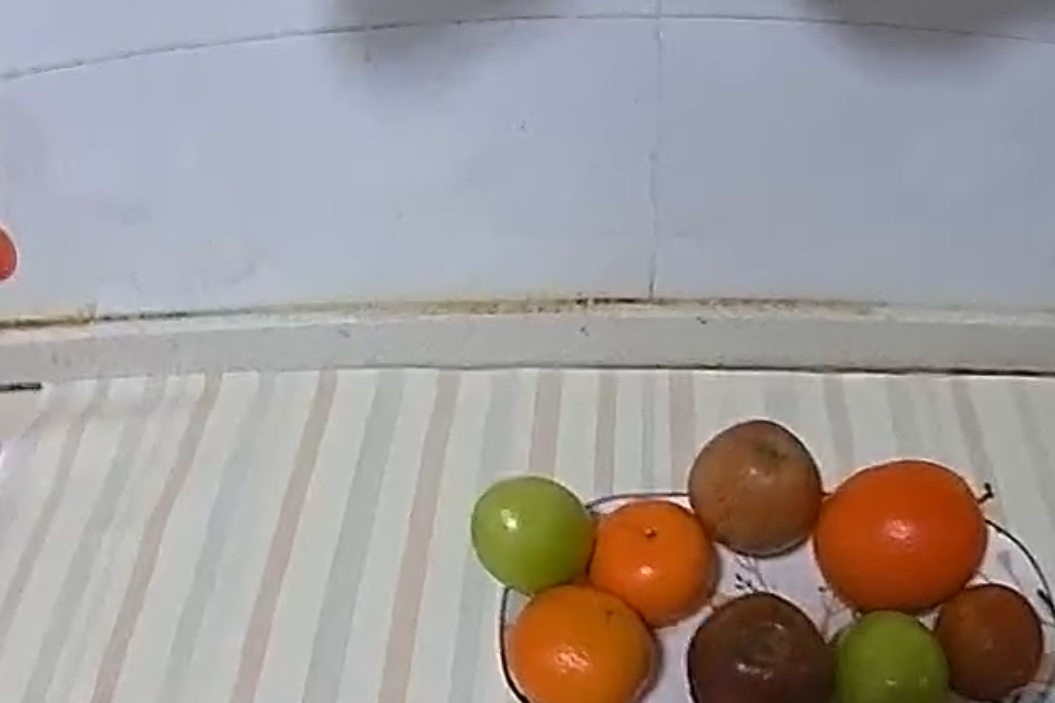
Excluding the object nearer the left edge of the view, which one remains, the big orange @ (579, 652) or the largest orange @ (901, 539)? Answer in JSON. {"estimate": "the largest orange"}
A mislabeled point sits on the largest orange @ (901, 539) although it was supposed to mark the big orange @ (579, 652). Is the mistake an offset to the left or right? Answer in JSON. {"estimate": "right"}
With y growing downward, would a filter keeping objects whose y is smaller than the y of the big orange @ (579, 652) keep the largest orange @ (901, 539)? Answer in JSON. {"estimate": "yes"}
